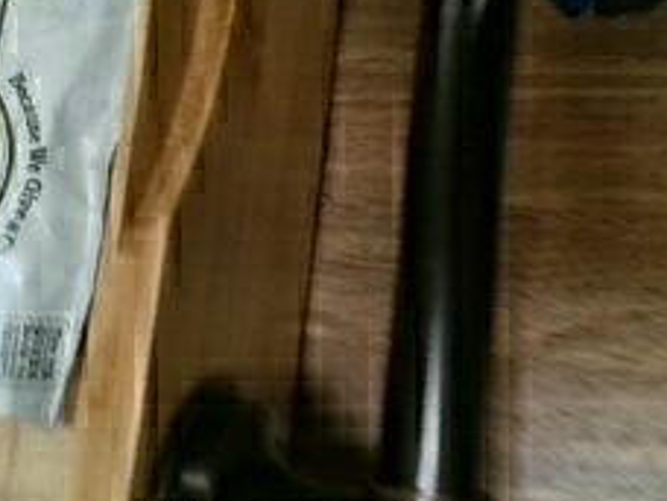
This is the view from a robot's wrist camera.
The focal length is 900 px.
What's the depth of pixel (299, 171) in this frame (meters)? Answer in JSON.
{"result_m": 0.239}
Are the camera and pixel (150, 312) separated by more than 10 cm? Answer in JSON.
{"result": true}
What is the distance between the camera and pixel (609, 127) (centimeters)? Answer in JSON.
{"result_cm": 24.2}
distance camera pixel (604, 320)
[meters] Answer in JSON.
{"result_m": 0.234}
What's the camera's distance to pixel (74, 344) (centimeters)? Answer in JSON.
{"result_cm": 24.2}
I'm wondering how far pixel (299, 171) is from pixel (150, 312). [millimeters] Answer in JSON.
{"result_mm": 83}
